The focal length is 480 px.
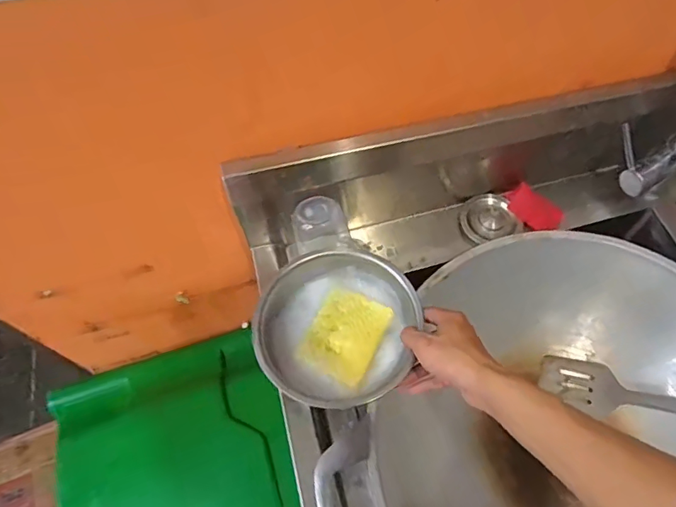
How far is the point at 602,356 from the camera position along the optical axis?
2.160ft

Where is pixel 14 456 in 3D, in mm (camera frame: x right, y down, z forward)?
(-829, 526, 1352)

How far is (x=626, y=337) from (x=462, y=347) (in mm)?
371

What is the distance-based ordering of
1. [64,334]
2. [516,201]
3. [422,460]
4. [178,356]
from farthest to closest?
[178,356], [64,334], [516,201], [422,460]

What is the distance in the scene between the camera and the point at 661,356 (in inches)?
24.35

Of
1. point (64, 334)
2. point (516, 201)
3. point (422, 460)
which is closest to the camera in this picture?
point (422, 460)

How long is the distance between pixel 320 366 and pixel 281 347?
2.43 inches

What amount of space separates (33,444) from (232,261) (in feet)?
3.097

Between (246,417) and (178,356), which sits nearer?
(246,417)

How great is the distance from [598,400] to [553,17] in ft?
1.851

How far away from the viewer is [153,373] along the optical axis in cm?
88.0

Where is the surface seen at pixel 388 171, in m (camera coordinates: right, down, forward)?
(0.076, -0.122, 0.704)

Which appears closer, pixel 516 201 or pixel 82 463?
pixel 516 201

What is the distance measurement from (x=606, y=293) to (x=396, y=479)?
1.323 feet

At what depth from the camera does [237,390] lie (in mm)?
807

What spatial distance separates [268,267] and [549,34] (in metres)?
0.542

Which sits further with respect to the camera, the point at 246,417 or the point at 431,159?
the point at 246,417

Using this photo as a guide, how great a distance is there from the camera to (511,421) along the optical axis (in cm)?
39.7

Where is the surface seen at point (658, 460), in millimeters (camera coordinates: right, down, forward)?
(234, 152, 324)

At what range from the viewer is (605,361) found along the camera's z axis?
656 mm

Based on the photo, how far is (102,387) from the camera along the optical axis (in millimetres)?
861

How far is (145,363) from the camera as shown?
90.1cm

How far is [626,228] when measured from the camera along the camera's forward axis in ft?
2.228
